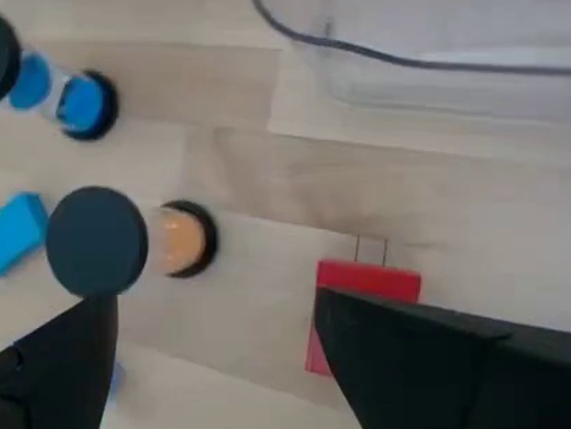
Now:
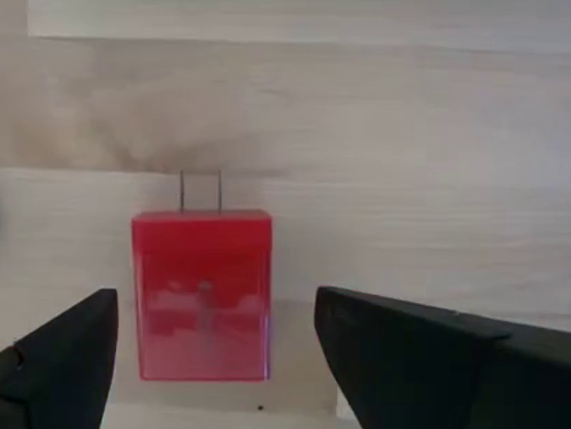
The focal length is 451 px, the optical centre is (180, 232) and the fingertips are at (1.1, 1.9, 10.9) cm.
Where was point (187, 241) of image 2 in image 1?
[357, 280]
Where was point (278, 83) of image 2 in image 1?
[439, 181]
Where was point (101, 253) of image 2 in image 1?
[291, 280]
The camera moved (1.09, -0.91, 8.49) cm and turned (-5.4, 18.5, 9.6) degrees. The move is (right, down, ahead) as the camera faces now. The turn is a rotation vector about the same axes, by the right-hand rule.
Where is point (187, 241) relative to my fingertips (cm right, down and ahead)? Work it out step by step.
In image 1: (357, 280)
Lens distortion: small
Corrected for the turn = (357, 280) rotated by (5.4, -18.5, -9.6) degrees = (205, 219)
Parallax in y = 219 − 241 = -22 px
Pixels from centre = 219 − 232 = -13 px
Depth = (focal length × move down − pixels from centre × move ahead) / parallax = (451 × (-0.91) − (-13) × 8.49) / (-22) = (-410.41 − (-110.37)) / (-22) = -300.04 / (-22) = 13.6 cm
Right of the camera = (x − centre x) × depth / focal length = (187 − 180) × 13.6 / 451 = 0.2 cm
Down from the camera = (y − centre y) × depth / focal length = (241 − 232) × 13.6 / 451 = 0.3 cm
From the fingertips = (right, down, depth) − fingertips = (0.2, 0.3, 13.6) − (1.1, 1.9, 10.9) = (-0.9, -1.6, 2.7) cm
Between the fingers? no
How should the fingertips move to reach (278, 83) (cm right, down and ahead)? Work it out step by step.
In image 1: (439, 181)
Lens distortion: small
Corrected for the turn = (439, 181) rotated by (5.4, -18.5, -9.6) degrees = (260, 118)
Parallax in y = 118 − 83 = 35 px
Pixels from centre = 118 − 232 = -114 px
Depth = (focal length × move down − pixels from centre × move ahead) / parallax = (451 × (-0.91) − (-114) × 8.49) / 35 = (-410.41 − (-967.86)) / 35 = 557.45 / 35 = 15.9 cm
Right of the camera = (x − centre x) × depth / focal length = (278 − 180) × 15.9 / 451 = 3.5 cm
Down from the camera = (y − centre y) × depth / focal length = (83 − 232) × 15.9 / 451 = -5.3 cm
From the fingertips = (right, down, depth) − fingertips = (3.5, -5.3, 15.9) − (1.1, 1.9, 10.9) = (2.4, -7.2, 5.0) cm
Between the fingers? no
